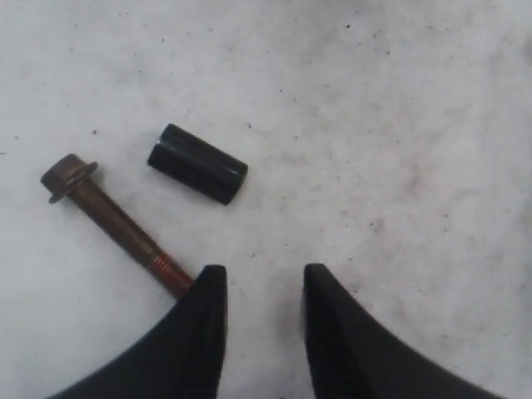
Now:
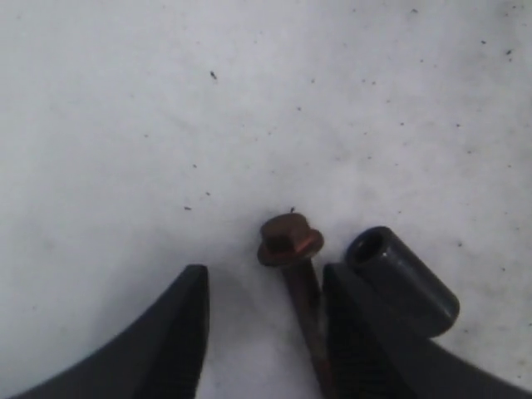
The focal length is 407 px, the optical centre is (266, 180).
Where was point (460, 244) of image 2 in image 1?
[249, 126]
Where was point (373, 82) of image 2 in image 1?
[127, 13]
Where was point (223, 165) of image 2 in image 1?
[23, 109]
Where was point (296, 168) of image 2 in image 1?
[87, 97]
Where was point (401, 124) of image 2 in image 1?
[163, 40]
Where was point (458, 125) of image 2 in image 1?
[211, 30]
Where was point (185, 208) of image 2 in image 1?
out of view
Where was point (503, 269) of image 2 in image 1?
[296, 137]
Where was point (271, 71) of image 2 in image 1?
[38, 25]
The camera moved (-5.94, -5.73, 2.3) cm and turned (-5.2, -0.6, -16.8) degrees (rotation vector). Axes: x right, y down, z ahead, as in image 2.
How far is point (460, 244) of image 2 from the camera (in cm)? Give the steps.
In image 1: (249, 126)
Lens distortion: small
Without the rotation = (249, 126) rotated by (5.2, 0.6, 16.8) degrees = (275, 86)
Shift in x = 275 - 460 = -185 px
Pixels from centre = 275 - 266 = 9 px
Depth = (focal length · move right - pixels from centre · move ahead) / shift = (407 · (-5.94) - 9 · 2.3) / (-185) = (-2417.58 - 20.7) / (-185) = -2438.28 / (-185) = 13.2 cm
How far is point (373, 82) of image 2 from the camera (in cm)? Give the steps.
In image 1: (127, 13)
Lens distortion: small
Without the rotation = (127, 13) rotated by (5.2, 0.6, 16.8) degrees = (187, -66)
Shift in x = 187 - 373 = -186 px
Pixels from centre = 187 - 266 = -79 px
Depth = (focal length · move right - pixels from centre · move ahead) / shift = (407 · (-5.94) - (-79) · 2.3) / (-186) = (-2417.58 - (-181.7)) / (-186) = -2235.88 / (-186) = 12.0 cm
